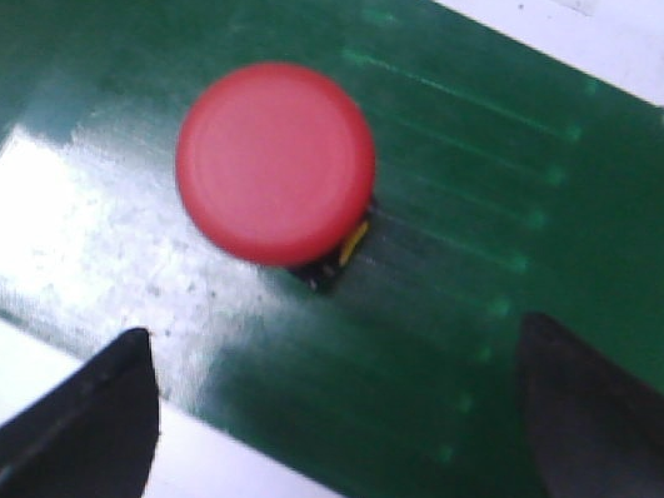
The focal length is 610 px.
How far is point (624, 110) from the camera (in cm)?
19.9
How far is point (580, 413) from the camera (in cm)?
8.9
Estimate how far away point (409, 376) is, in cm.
18.1
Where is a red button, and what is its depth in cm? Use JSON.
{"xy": [275, 147], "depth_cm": 11.2}
